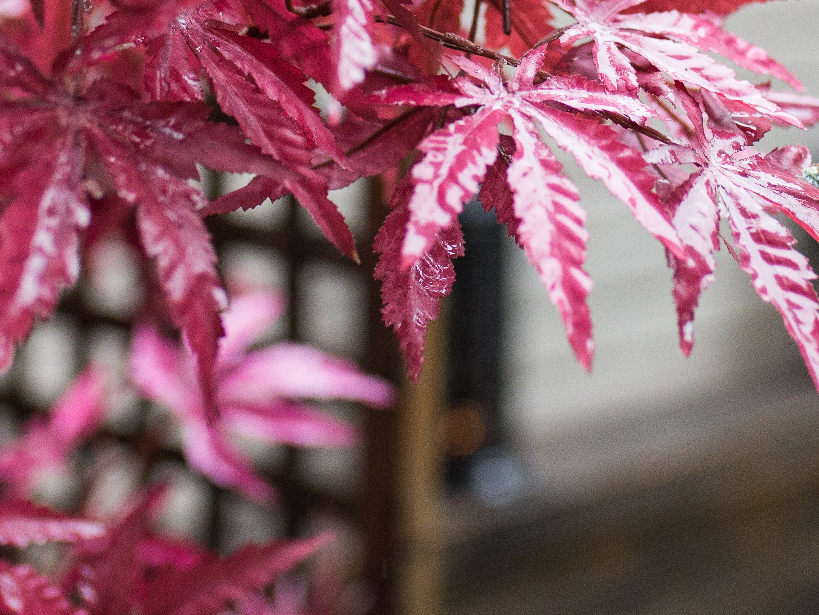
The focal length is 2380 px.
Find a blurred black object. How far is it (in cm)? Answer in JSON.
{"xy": [479, 369], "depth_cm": 140.1}
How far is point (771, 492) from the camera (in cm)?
157.9
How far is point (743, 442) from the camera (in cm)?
156.7
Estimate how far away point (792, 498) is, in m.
1.597
